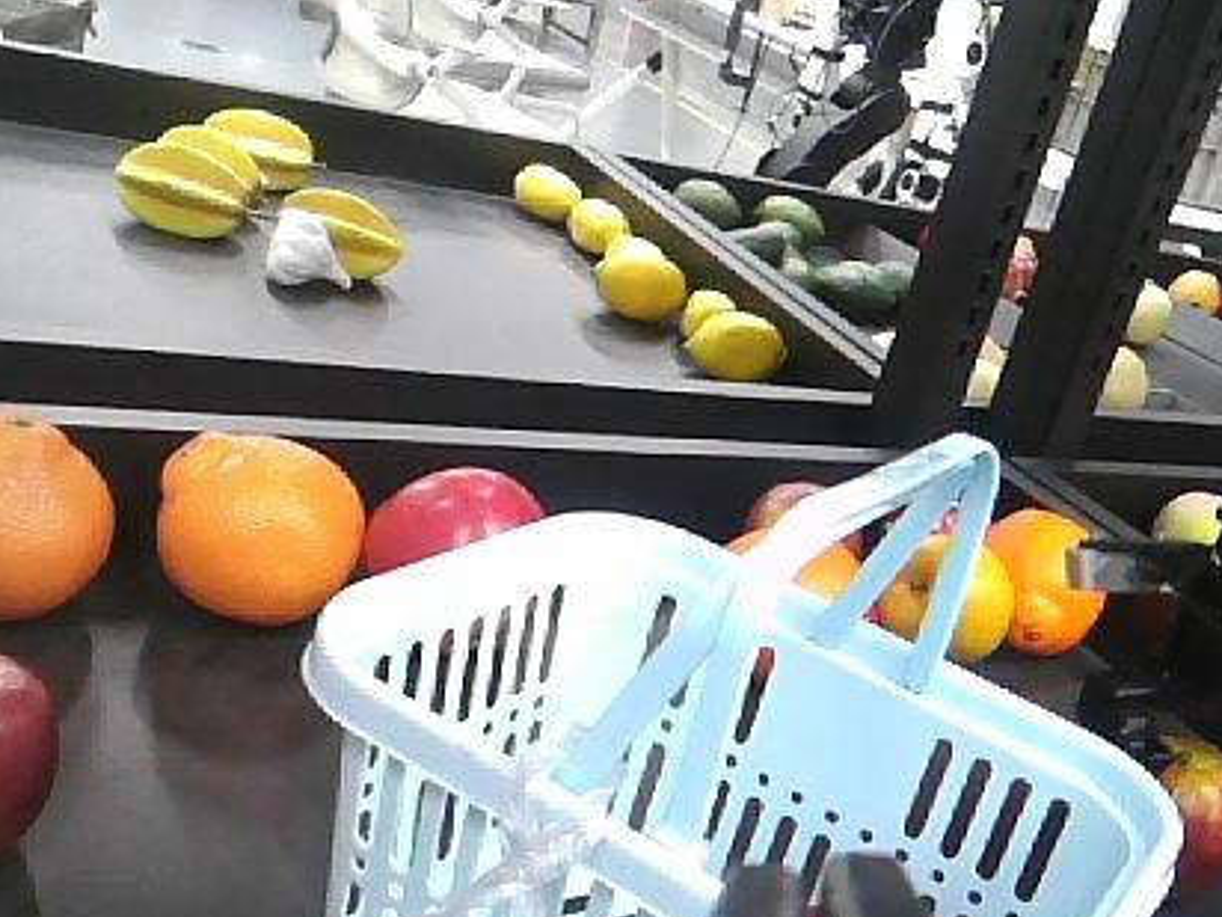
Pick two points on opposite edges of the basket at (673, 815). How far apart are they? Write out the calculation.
Real size ~ 26.7 cm
Endpoints: (329, 884), (1085, 734)
Size in pixels = sqrt((1085 - 329)**2 + (884 - 734)**2) = 771 px
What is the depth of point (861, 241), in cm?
183.0
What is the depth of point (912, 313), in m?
1.052
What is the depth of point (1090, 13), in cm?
94.2
